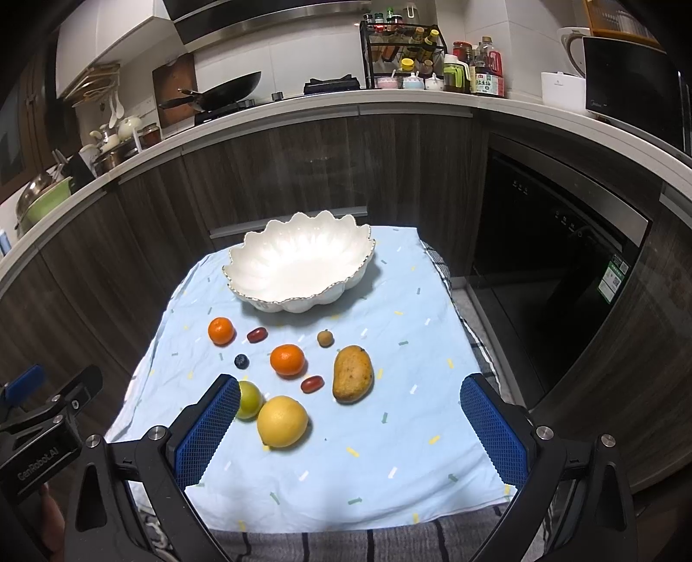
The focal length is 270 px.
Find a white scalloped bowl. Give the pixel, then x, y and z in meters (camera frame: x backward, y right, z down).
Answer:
(302,264), at (-0.540, -0.098, -0.070)

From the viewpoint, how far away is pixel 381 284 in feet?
1.533

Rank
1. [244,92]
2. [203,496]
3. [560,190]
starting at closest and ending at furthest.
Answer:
[203,496], [560,190], [244,92]

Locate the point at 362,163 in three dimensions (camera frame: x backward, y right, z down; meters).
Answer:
(-0.744, 0.039, -0.413)

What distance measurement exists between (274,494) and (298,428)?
8.6 cm

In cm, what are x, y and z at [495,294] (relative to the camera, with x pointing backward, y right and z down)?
(-80.6, 49.2, -1.4)

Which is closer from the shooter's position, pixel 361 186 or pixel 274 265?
pixel 274 265

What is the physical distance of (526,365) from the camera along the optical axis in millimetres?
634

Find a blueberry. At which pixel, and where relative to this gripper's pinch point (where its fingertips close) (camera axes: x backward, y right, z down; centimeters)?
(241, 361), offset (-23.0, -15.9, 5.6)

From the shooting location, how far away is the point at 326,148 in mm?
708

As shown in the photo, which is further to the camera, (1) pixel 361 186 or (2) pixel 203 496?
(1) pixel 361 186

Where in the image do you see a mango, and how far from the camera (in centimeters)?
[352, 374], 31.0 centimeters

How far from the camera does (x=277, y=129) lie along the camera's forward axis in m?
0.653

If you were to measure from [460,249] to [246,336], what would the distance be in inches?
33.70

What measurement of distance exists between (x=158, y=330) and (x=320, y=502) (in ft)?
1.384

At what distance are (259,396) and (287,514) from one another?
0.491ft

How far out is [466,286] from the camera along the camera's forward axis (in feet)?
3.449

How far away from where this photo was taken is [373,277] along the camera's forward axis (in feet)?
1.592

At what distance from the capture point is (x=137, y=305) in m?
0.861

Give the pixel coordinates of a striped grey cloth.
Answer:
[346, 541]

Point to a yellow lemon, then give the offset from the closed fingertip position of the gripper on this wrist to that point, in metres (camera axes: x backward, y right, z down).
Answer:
(282, 420), offset (-0.125, -0.073, 0.093)

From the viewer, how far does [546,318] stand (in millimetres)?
537
